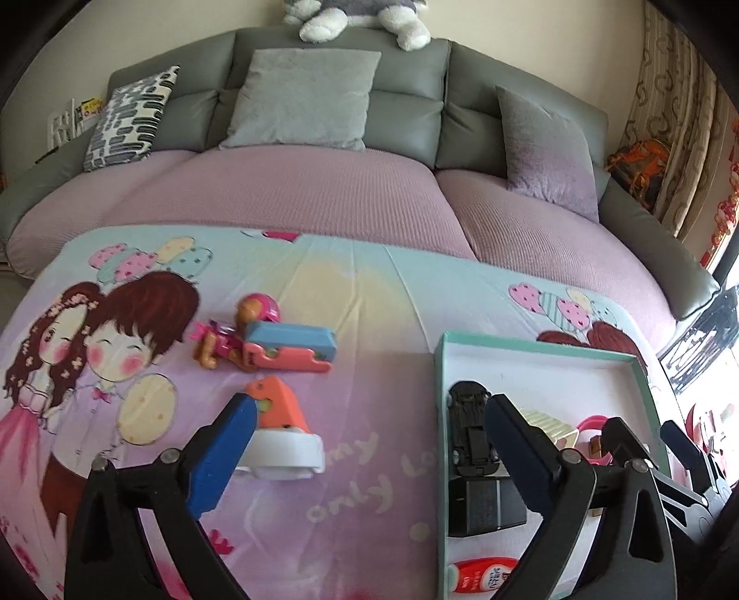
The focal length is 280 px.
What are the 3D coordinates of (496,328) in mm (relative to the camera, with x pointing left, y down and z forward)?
(-138, 12, 284)

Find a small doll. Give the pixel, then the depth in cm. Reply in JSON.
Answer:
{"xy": [222, 342], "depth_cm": 19.7}

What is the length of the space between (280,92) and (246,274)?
0.648 meters

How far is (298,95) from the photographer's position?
57.7 cm

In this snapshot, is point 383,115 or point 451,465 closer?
point 451,465

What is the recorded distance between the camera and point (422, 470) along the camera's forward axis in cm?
18.2

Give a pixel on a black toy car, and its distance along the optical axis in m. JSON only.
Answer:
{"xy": [469, 425], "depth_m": 0.181}

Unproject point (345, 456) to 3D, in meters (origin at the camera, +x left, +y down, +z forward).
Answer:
(0.016, 0.098, 0.183)

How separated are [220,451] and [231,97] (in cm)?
108.6

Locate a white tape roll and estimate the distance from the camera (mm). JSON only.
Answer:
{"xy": [282, 450], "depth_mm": 127}

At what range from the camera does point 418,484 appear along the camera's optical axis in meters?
0.175

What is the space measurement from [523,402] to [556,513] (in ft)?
0.673

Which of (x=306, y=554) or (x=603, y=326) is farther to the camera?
(x=603, y=326)

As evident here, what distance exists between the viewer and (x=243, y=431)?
95 millimetres

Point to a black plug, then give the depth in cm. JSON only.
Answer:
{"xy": [485, 506], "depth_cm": 13.9}

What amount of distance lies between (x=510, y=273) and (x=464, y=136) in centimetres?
64.2

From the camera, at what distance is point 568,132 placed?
2.044 feet

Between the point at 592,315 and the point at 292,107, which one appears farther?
the point at 292,107

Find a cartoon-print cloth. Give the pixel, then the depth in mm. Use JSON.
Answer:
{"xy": [370, 295], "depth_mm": 289}

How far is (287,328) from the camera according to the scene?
19.6 cm

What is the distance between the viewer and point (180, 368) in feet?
0.658

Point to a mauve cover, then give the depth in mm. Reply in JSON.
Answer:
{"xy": [300, 194], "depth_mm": 447}

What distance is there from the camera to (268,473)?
14.7 centimetres
